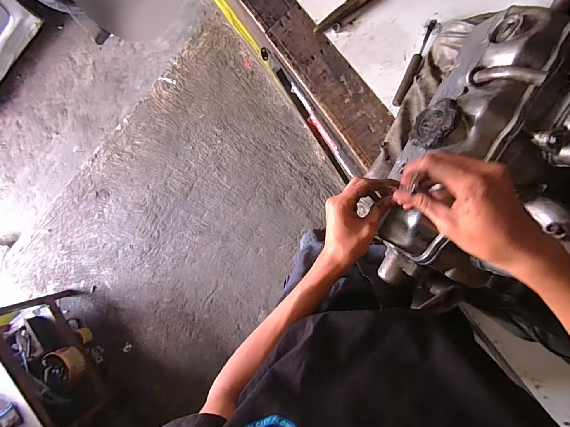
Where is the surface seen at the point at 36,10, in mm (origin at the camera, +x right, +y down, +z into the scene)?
(-1160, -943, 1413)

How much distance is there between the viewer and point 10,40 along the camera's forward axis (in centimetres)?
140.1

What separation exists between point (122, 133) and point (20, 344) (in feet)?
3.488

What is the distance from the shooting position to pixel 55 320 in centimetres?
139.6

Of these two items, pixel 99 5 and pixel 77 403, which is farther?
pixel 99 5

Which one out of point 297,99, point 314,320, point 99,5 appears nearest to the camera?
point 314,320

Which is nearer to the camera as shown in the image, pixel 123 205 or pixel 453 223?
pixel 453 223

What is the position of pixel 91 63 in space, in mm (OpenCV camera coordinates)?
(-1074, -824, 1677)

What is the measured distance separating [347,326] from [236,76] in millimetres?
1302

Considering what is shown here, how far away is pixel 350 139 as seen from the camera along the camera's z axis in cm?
70.2

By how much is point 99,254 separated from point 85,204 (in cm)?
26.9

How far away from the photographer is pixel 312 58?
0.711m

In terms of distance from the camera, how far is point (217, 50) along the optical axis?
1.408 meters

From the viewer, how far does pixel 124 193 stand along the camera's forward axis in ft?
4.958

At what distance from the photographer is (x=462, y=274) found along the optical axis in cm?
42.0

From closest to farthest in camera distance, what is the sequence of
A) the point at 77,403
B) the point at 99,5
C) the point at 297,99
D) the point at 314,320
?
1. the point at 314,320
2. the point at 297,99
3. the point at 77,403
4. the point at 99,5

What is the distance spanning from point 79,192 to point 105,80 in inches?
24.14

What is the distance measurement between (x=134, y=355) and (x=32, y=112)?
1.447m

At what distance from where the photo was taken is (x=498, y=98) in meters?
0.371

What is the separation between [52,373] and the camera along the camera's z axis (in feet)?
4.225

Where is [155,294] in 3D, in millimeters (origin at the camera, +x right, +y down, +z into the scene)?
(-646, 404, 1485)

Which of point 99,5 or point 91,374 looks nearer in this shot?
point 91,374

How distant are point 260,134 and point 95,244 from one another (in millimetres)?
1015
